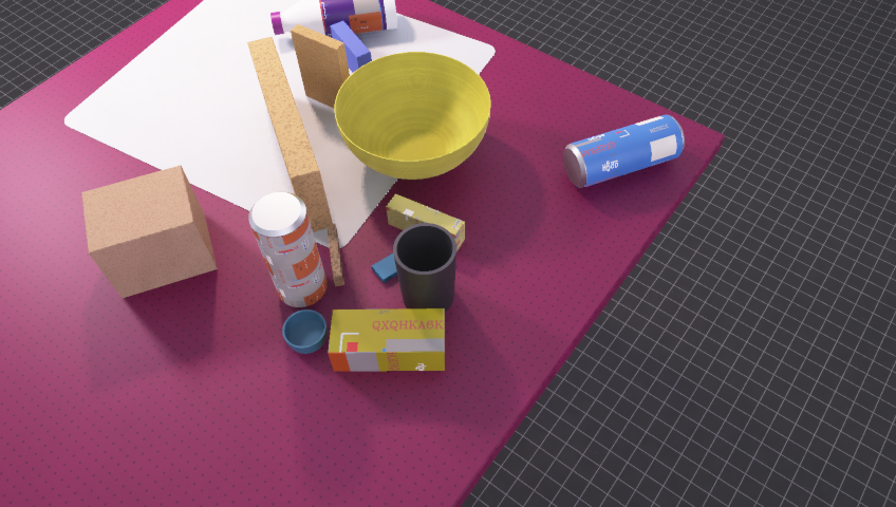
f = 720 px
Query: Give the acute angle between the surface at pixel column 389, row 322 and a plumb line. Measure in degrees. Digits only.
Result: 90
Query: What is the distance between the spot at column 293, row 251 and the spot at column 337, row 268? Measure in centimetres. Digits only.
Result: 9.2
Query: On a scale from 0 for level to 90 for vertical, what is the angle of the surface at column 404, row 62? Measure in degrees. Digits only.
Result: 82
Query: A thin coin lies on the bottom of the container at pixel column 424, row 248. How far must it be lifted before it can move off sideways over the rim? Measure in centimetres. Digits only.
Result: 8.3
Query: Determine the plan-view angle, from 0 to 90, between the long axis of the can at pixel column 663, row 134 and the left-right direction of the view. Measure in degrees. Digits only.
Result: 21
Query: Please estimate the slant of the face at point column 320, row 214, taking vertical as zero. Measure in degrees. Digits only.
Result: 0
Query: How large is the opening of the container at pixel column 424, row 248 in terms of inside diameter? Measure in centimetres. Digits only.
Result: 5.4
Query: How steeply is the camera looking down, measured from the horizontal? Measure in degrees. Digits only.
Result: 55
